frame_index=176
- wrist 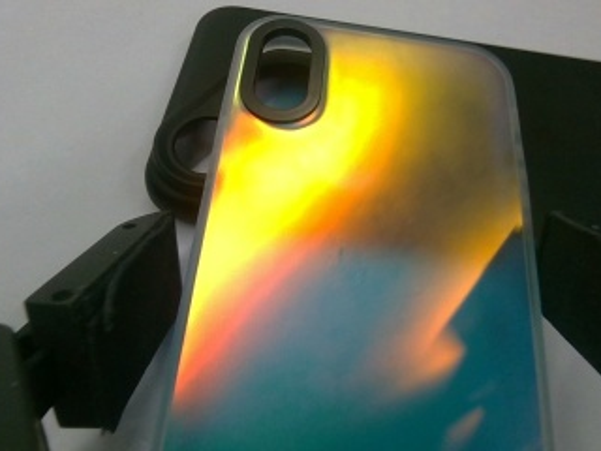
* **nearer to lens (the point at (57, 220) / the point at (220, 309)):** the point at (220, 309)
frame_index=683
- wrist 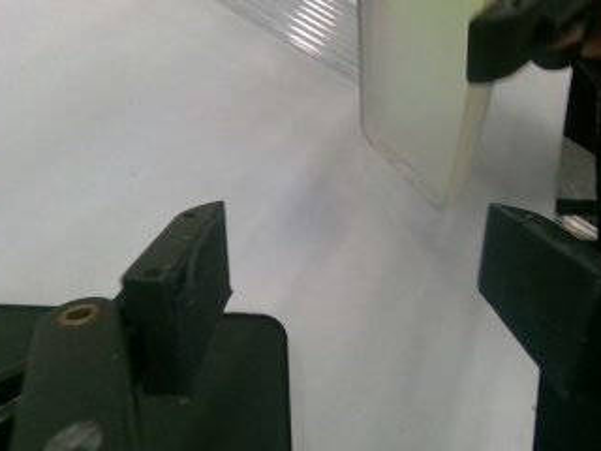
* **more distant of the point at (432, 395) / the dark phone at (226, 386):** the point at (432, 395)
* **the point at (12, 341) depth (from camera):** 15.4 cm
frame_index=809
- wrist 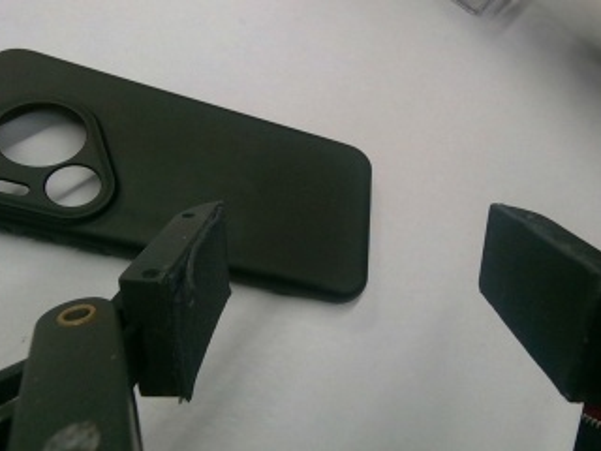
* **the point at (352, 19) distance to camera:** 25.8 cm
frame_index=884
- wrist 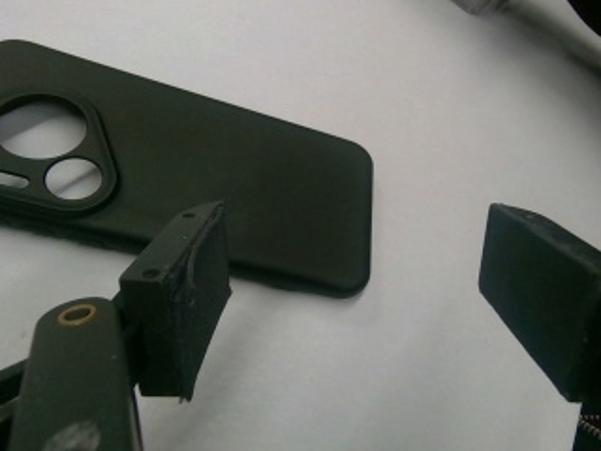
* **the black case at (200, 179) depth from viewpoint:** 15.9 cm
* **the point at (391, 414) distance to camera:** 14.7 cm
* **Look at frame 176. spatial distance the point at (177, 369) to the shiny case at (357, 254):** 4.0 cm
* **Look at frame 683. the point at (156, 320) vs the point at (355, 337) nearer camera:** the point at (156, 320)
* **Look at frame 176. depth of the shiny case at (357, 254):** 8.4 cm
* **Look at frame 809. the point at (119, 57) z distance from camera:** 19.3 cm
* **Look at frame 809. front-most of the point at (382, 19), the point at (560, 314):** the point at (560, 314)
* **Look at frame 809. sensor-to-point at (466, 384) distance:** 16.2 cm
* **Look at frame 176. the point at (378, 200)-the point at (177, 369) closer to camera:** the point at (177, 369)
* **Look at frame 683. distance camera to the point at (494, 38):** 10.5 cm
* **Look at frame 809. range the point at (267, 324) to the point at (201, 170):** 6.6 cm
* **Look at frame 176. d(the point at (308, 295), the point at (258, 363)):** 1.6 cm
